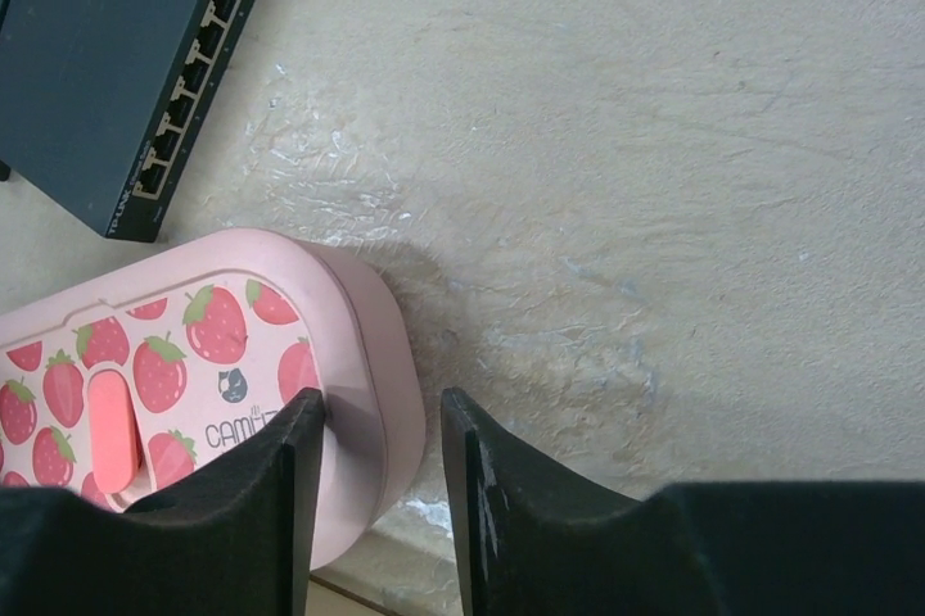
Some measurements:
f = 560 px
how far forward must the claw go to be level with the pink lunch box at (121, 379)
Use inches. Leave out the unit.

1

Where's the pink lunch box relative to the claw, left or right?

left

